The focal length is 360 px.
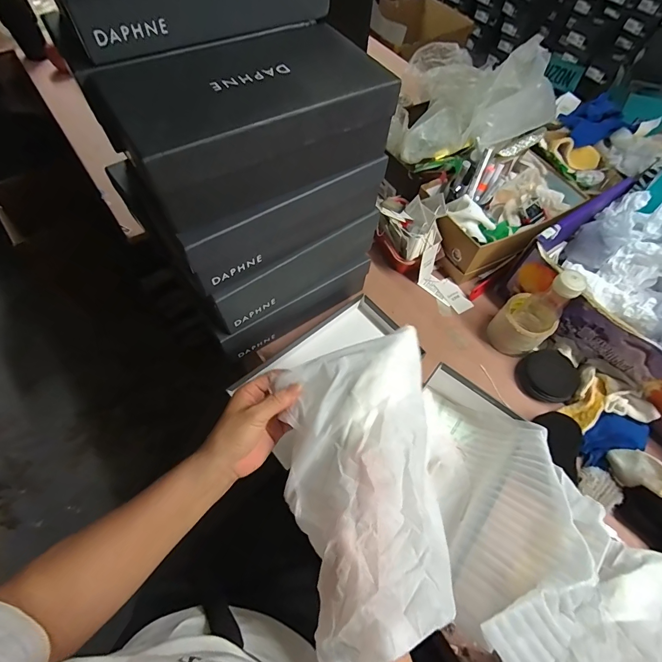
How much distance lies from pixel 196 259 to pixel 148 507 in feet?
0.85

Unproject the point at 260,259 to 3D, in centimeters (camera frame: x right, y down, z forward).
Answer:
(-9.5, -9.7, 48.4)

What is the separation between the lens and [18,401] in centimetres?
121.7

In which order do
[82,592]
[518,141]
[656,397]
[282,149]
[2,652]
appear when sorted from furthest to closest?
[518,141]
[656,397]
[282,149]
[82,592]
[2,652]

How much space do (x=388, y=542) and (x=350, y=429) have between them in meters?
0.10

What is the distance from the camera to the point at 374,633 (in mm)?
286

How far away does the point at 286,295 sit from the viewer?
1.877ft

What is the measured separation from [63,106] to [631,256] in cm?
149.5

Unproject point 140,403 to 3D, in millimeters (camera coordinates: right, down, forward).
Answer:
(-674, 256, 1263)

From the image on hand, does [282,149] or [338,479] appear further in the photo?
[282,149]

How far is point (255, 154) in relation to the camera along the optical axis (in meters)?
0.38

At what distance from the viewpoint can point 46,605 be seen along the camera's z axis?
11.58 inches

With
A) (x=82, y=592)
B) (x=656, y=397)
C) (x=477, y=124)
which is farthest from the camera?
(x=477, y=124)

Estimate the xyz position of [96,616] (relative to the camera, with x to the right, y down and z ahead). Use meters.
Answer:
(-0.211, 0.256, 0.322)

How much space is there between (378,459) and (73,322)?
1.41 m

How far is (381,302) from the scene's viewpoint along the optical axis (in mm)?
710

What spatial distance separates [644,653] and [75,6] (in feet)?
2.92

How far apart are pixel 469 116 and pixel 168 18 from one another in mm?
562

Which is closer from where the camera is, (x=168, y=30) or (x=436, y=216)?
(x=168, y=30)

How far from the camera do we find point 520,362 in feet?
2.13

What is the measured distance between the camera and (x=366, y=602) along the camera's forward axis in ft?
0.95

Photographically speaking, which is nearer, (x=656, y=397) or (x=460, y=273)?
(x=656, y=397)

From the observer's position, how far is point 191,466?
353mm
